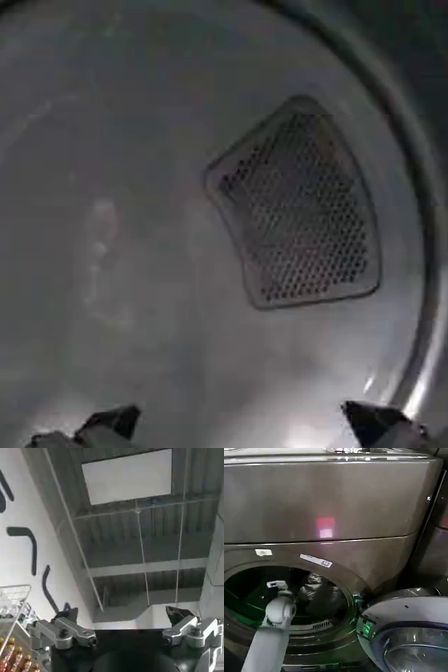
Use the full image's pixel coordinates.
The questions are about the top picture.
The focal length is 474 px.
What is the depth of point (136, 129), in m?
0.518
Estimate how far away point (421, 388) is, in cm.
57.1
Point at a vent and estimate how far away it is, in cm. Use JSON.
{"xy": [300, 203], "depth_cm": 55.5}
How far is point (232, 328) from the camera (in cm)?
56.6
